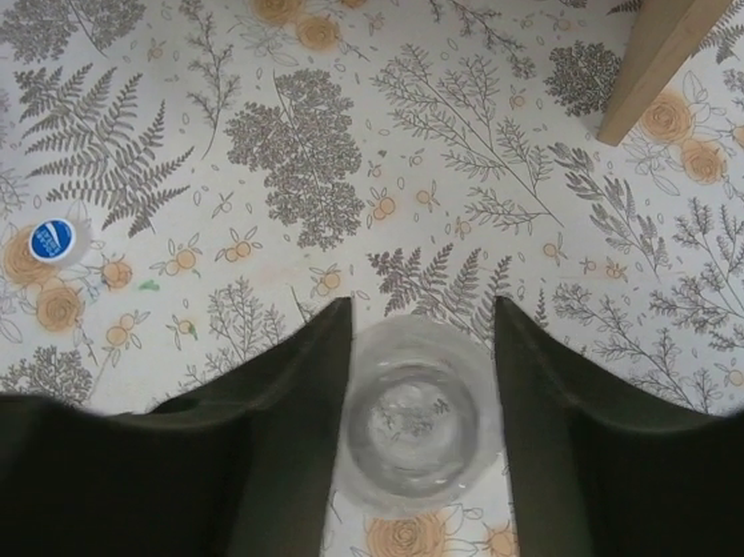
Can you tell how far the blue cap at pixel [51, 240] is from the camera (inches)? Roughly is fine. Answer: 13 in
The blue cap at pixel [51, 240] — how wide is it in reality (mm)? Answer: 28 mm
